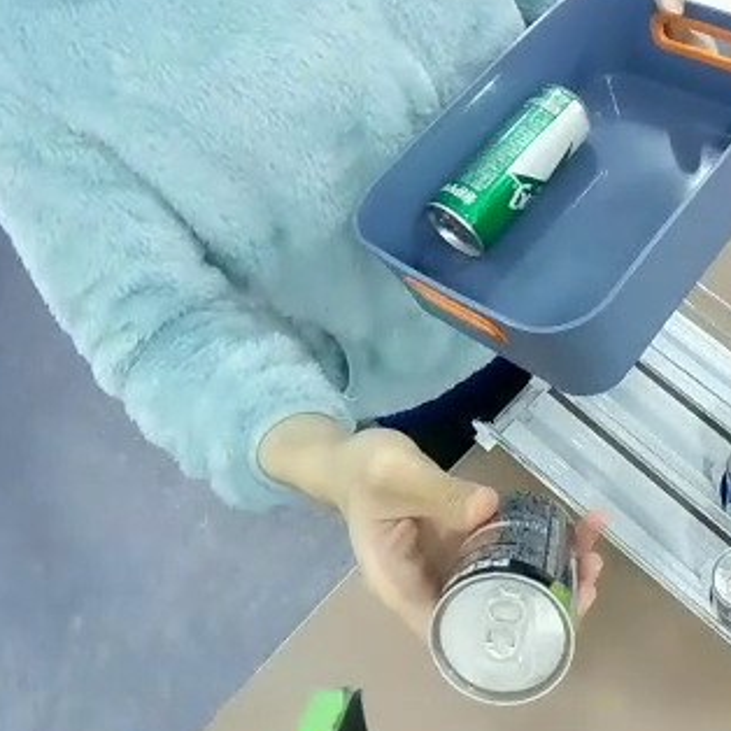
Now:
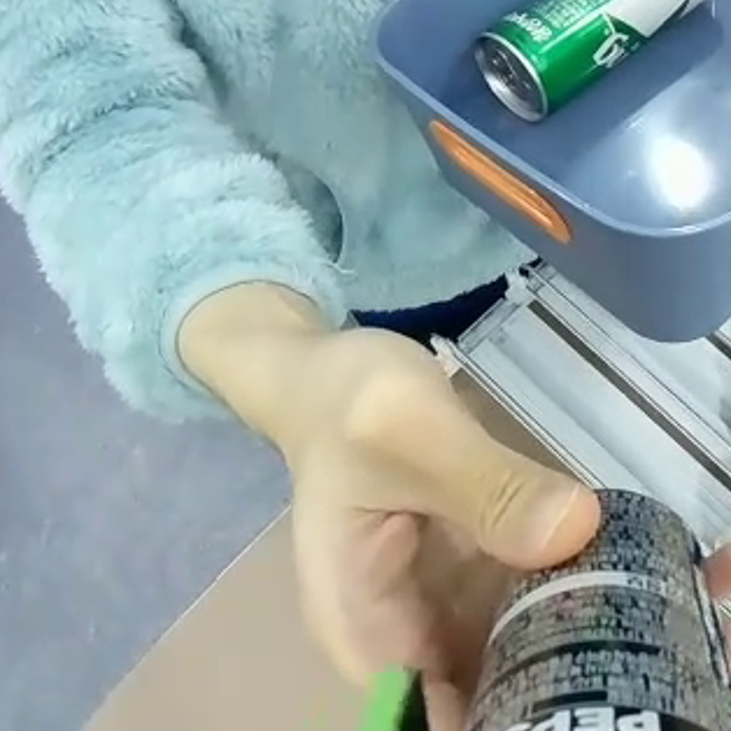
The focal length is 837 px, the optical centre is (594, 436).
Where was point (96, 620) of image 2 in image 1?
[170, 677]
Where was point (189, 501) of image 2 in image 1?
[254, 567]
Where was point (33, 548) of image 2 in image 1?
[108, 613]
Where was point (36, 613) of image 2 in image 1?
[112, 673]
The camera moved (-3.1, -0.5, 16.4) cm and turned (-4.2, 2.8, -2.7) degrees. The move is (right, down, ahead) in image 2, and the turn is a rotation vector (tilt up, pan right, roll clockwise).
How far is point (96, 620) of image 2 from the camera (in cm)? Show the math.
Same point in image 1: (170, 677)
Lens distortion: too large to triangulate
Estimated depth: about 148.9 cm
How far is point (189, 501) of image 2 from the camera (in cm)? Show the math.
Same point in image 1: (254, 567)
Lens distortion: too large to triangulate
Estimated depth: about 155.8 cm
